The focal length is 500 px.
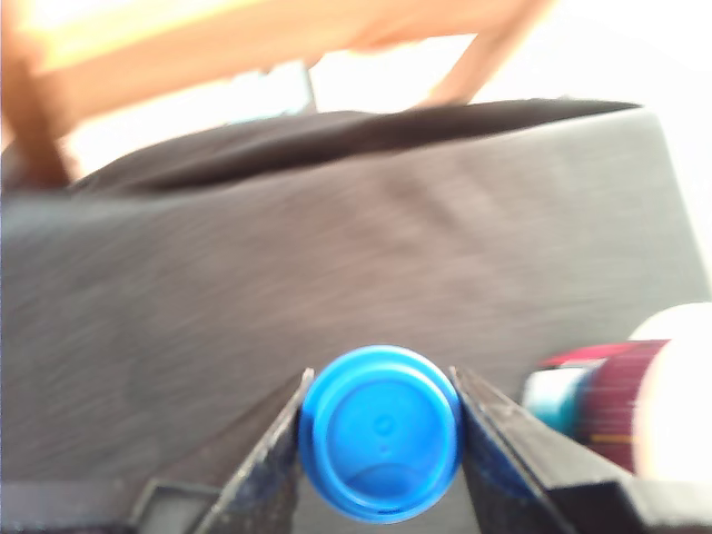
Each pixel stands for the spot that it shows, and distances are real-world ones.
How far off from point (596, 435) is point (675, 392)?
0.116 feet

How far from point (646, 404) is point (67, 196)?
242 mm

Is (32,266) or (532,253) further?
(532,253)

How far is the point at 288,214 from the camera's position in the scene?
0.726 ft

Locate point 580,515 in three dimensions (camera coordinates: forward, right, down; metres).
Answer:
(0.065, 0.028, 0.032)

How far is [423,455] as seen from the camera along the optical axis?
10.0cm

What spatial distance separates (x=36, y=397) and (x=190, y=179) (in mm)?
103

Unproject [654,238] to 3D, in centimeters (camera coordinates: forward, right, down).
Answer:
(31.3, 18.2, -1.6)

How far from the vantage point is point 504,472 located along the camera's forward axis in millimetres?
91

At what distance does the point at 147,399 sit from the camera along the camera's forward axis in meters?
0.193

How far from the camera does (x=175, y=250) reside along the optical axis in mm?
202

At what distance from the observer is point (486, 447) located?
0.326 feet

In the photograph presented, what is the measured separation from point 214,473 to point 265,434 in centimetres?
1.4

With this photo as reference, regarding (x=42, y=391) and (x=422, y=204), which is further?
(x=422, y=204)

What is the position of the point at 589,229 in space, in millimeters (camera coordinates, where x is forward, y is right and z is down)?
(294, 133, -21)

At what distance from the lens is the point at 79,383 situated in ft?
0.607

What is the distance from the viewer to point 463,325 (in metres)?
0.253

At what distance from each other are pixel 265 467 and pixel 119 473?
12.7 cm

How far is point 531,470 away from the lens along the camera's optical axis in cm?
8.1

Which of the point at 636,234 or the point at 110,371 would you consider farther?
the point at 636,234

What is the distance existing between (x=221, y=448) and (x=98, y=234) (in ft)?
0.439
